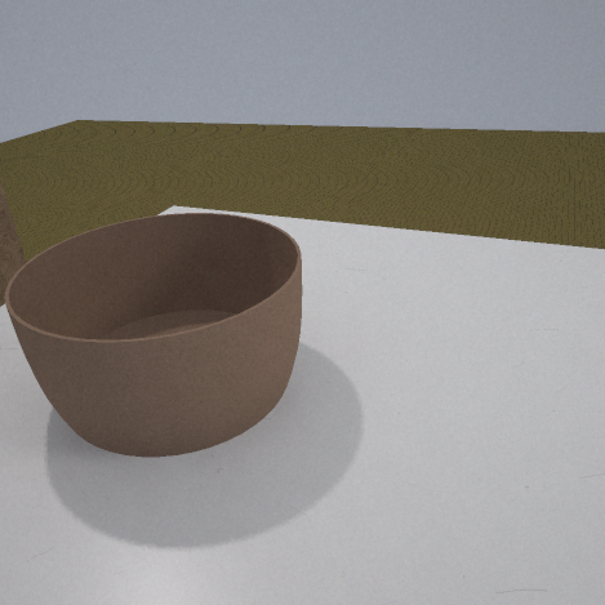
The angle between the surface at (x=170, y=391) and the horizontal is 87 degrees.
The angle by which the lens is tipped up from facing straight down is 61 degrees.
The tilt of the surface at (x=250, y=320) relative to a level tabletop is 90 degrees.
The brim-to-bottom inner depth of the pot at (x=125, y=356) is 3 in.
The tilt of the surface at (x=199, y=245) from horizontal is 88 degrees.
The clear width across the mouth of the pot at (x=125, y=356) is 6 in.
